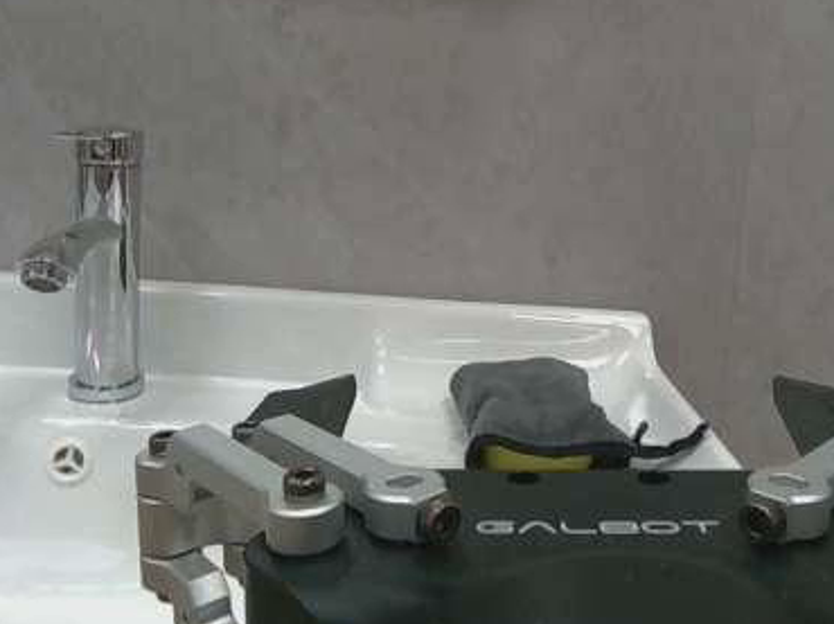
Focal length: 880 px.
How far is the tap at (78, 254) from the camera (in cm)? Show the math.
Physical size ≈ 19.1 cm
Opposite edges: (78, 132), (80, 400)
Size in pixels = sqrt((80 - 78)^2 + (400 - 132)^2) = 268 px
Distance = focal length * physical size / size in pixels = 880 * 19.1 / 268 = 62.7 cm
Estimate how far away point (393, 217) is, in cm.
71.3
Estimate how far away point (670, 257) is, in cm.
74.3
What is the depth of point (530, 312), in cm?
71.2
